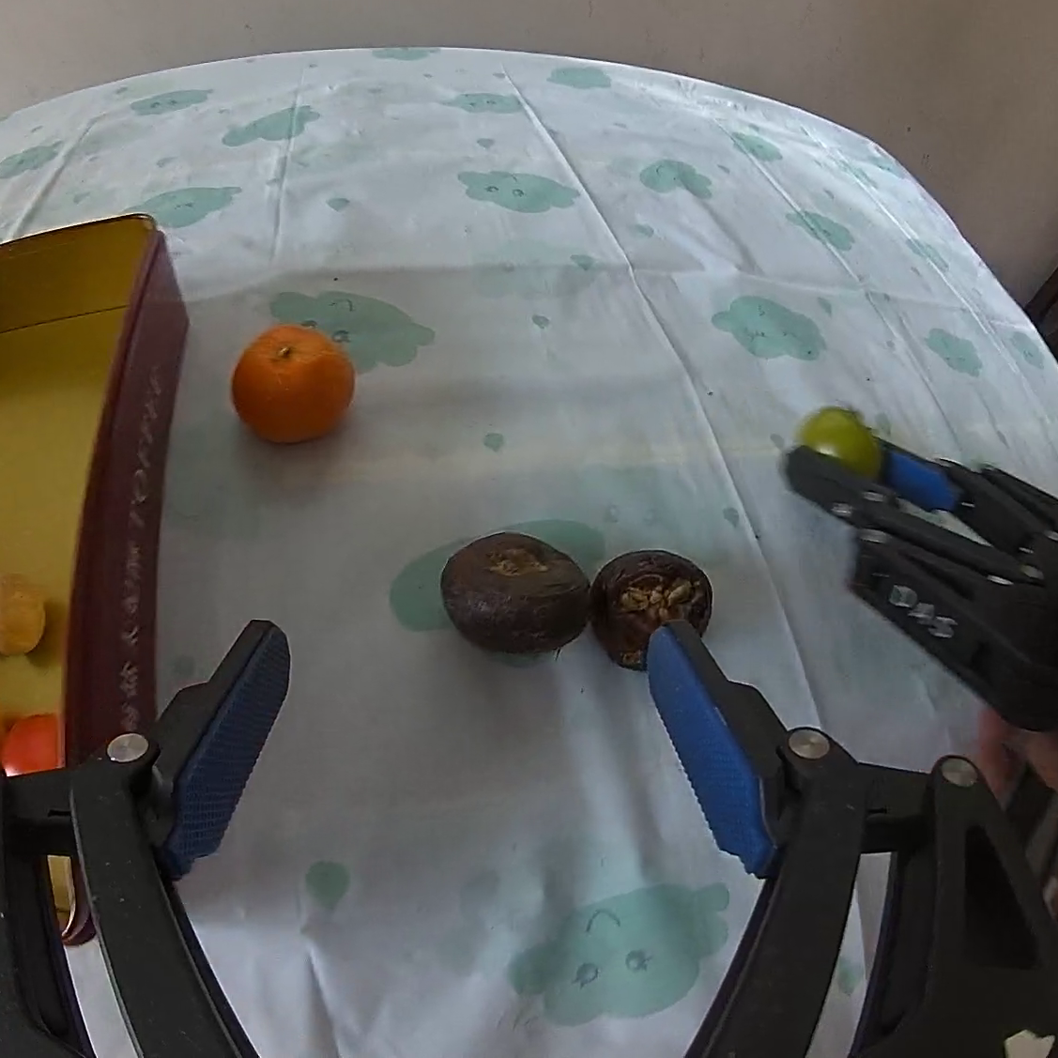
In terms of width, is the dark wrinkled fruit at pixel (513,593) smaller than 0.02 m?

No.

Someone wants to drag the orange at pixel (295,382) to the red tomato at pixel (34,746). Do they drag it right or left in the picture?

Left.

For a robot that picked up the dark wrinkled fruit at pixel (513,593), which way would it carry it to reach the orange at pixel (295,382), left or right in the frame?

Left.

